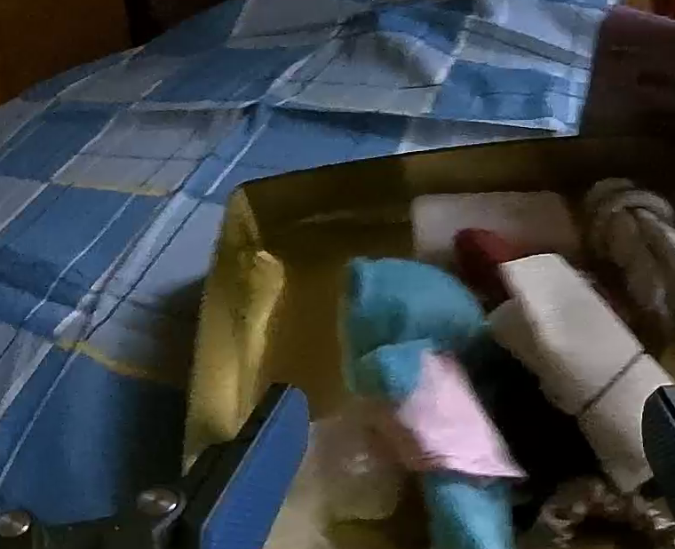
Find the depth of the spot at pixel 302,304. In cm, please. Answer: 32.6 centimeters
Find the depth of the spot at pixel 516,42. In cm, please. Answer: 55.7 centimeters
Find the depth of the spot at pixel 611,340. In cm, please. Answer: 19.8 centimeters
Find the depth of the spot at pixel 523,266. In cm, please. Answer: 22.2 centimeters
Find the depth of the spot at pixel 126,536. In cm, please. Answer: 7.4 centimeters
